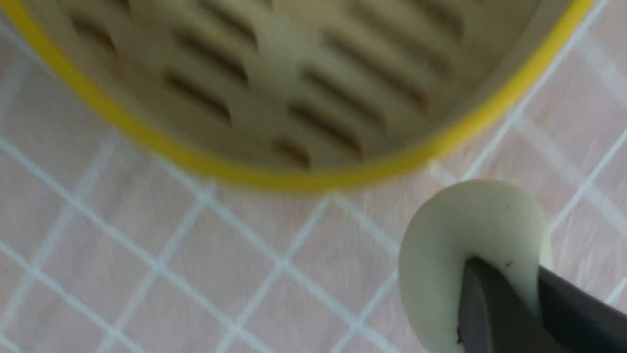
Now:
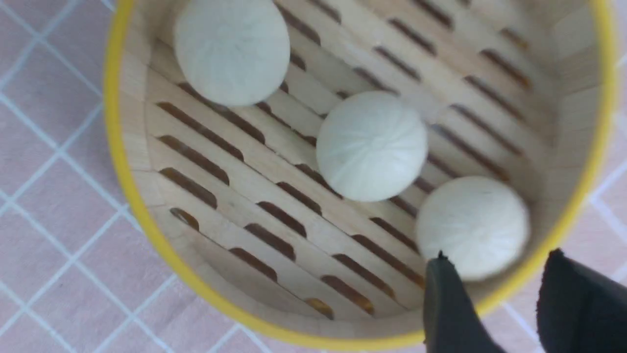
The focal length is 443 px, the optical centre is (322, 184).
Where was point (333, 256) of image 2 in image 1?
[299, 70]
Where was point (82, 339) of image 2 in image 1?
[25, 207]
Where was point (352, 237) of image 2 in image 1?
[321, 44]
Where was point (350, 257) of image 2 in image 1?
[320, 70]
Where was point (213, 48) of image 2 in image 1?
out of view
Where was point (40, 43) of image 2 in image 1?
out of view
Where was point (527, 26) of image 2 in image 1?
out of view
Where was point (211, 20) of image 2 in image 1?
out of view
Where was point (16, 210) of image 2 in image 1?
out of view
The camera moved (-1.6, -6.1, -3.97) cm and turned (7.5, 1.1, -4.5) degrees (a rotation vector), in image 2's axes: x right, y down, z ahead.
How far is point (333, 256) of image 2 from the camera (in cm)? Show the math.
In image 1: (299, 70)
Lens distortion: small
Corrected for the turn = (299, 70) rotated by (-7.5, -1.1, 4.5) degrees = (298, 128)
Shift in y = 128 - 256 = -128 px
Pixels from centre = 128 - 184 = -56 px
Depth = (focal length × move down - pixels from centre × move ahead) / shift = (443 × (-6.1) - (-56) × (-3.97)) / (-128) = (-2702.3 - 222.32) / (-128) = -2924.62 / (-128) = 22.8 cm
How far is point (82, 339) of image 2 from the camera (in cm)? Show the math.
In image 1: (25, 207)
Lens distortion: small
Corrected for the turn = (25, 207) rotated by (-7.5, -1.1, 4.5) degrees = (6, 242)
Shift in y = 242 - 339 = -97 px
Pixels from centre = 242 - 184 = 58 px
Depth = (focal length × move down - pixels from centre × move ahead) / shift = (443 × (-6.1) - 58 × (-3.97)) / (-97) = (-2702.3 - (-230.26)) / (-97) = -2472.04 / (-97) = 25.5 cm
